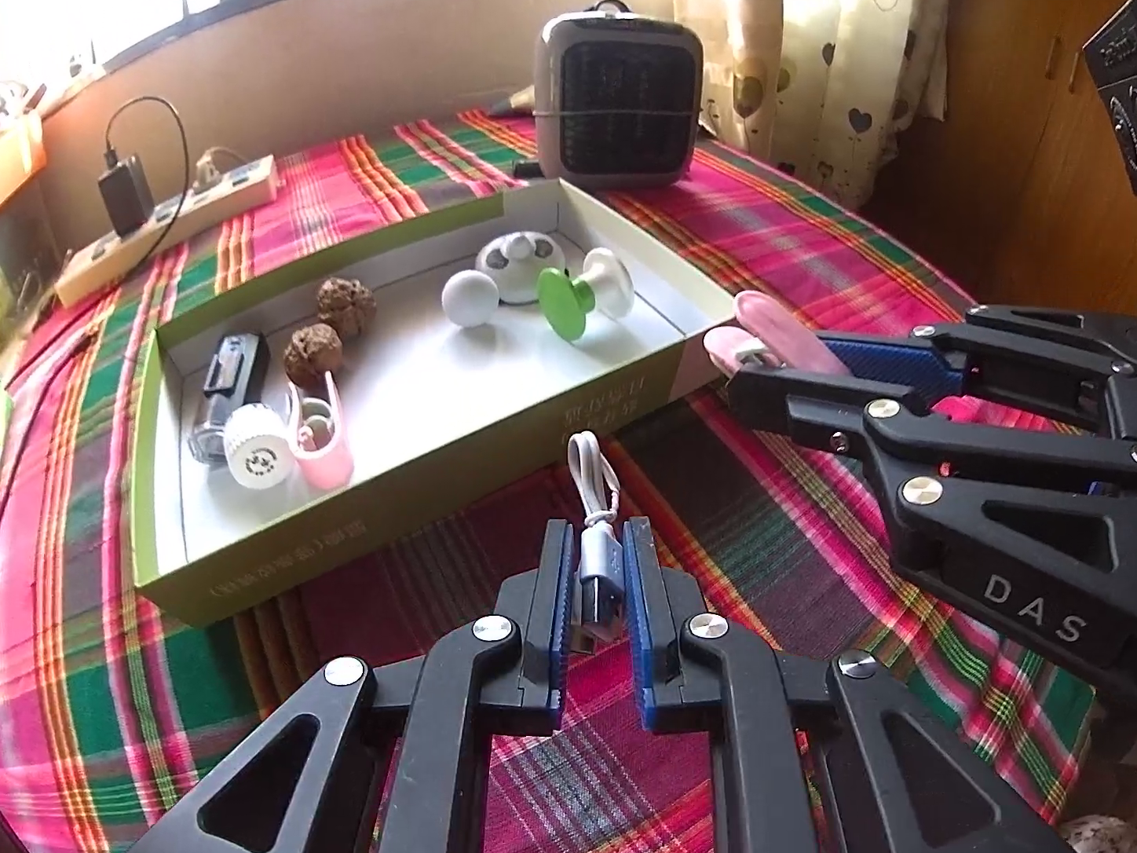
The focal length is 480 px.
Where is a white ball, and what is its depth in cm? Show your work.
Pixel: (470, 298)
Endpoints: (441, 299), (499, 299)
Size in pixels = 499 - 441 = 58 px
Real size: about 2.6 cm
Distance = focal length * real size / size in pixels = 480 * 2.6 / 58 = 21.5 cm
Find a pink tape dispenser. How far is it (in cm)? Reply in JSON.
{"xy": [321, 441], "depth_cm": 16.0}
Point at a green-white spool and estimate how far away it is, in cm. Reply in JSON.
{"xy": [583, 293], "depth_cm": 20.0}
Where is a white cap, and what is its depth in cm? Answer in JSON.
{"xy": [260, 459], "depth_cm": 14.2}
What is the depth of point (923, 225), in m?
0.78
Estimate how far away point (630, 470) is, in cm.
17.5
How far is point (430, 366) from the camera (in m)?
0.20
